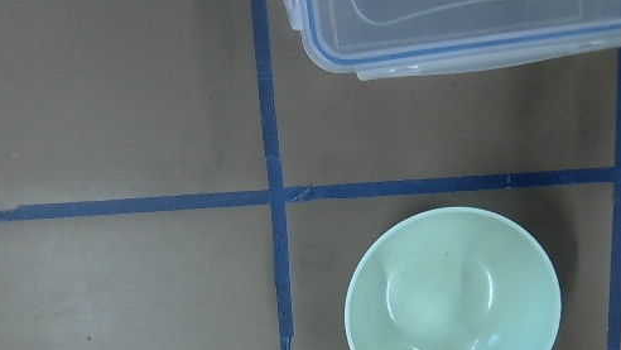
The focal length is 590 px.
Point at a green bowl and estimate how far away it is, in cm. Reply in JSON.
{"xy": [453, 300], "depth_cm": 41.2}
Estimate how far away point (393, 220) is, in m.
0.401
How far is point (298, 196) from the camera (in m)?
0.395
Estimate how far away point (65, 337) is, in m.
0.415
